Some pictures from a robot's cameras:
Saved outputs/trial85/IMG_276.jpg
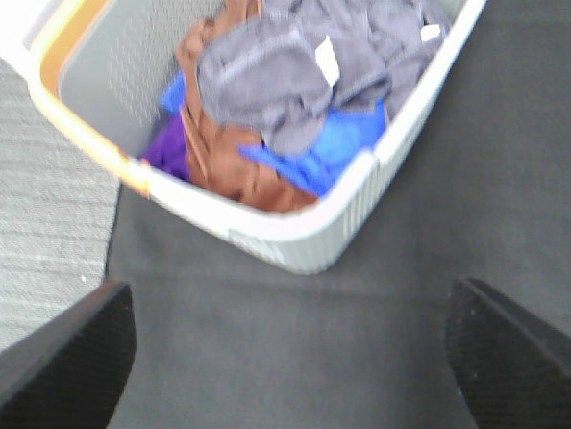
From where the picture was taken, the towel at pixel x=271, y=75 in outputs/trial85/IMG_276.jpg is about 15.6 inches away.
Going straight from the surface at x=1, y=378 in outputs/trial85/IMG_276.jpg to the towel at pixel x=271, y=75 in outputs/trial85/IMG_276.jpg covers 13.9 inches.
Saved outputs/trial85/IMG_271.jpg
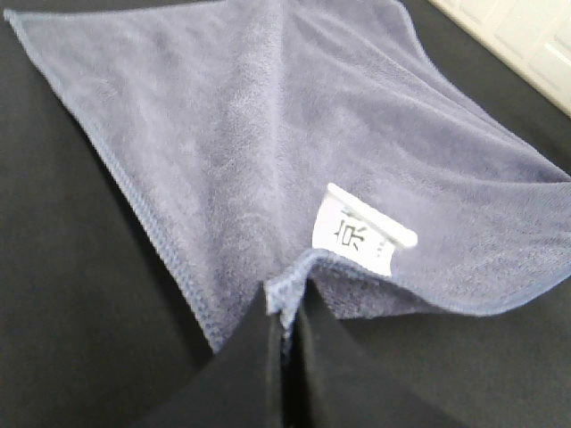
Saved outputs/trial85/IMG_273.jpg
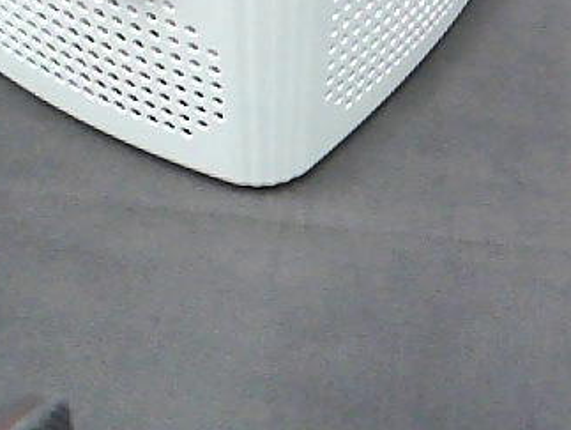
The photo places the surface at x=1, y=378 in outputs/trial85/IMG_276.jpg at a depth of 3.0 inches.
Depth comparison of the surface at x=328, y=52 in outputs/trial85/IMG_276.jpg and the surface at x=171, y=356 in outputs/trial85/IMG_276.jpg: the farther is the surface at x=171, y=356 in outputs/trial85/IMG_276.jpg.
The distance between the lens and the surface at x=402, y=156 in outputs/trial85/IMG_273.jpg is 20.3 inches.
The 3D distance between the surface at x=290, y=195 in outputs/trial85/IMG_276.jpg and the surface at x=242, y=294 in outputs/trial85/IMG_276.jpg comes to 4.5 inches.
